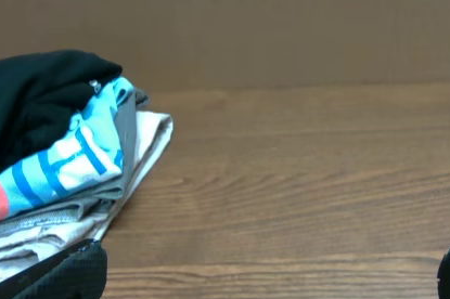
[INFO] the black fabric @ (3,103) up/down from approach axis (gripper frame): 4.0 centimeters down.
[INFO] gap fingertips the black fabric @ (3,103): 33.6 centimeters.
